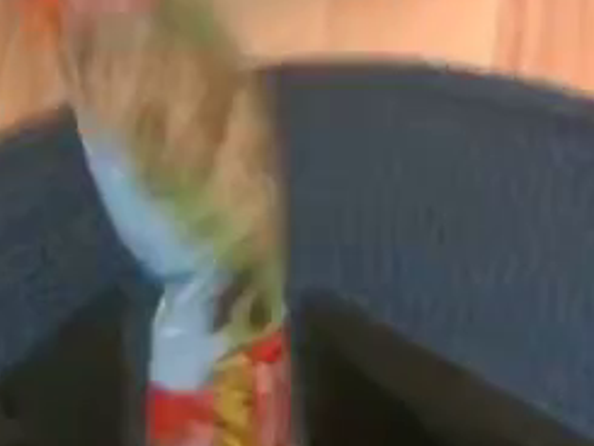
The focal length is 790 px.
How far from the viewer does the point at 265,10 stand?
0.21 m

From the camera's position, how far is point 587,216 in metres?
0.21

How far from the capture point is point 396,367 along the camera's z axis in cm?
8.4

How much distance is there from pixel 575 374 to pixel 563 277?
0.02 metres

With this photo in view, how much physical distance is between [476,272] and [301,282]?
41 millimetres

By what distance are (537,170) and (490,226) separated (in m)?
0.02

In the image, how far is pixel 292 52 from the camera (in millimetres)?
211

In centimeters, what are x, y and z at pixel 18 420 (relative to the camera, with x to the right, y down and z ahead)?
(-2.4, 1.7, 6.5)

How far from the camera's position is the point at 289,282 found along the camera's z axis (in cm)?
19.6

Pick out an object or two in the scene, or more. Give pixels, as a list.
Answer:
- blue-and-red granola bar (180, 166)

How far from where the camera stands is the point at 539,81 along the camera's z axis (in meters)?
0.21

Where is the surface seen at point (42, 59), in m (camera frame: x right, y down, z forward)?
(-0.069, -0.045, 0.205)

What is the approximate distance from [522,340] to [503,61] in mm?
71

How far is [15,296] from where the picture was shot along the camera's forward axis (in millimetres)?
189

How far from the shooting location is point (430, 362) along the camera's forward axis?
86 mm
